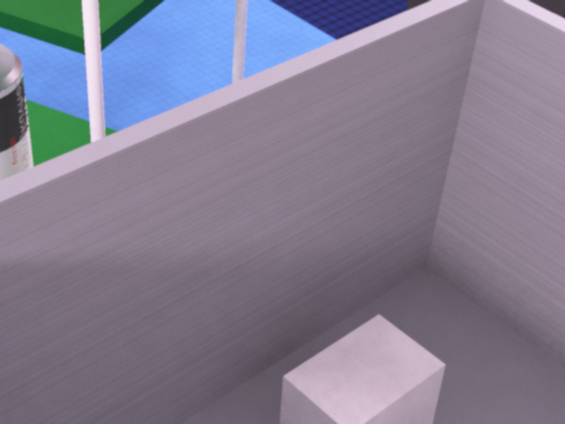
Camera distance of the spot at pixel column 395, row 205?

Approximately 63.6 cm.

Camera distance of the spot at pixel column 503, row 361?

Approximately 65.2 cm.

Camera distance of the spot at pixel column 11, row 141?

Approximately 68.0 cm.

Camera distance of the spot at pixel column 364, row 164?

Approximately 58.5 cm.

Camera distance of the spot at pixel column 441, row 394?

Approximately 62.7 cm.

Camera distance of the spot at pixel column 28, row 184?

Approximately 41.6 cm.

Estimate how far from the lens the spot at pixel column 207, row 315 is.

Approximately 55.5 cm.

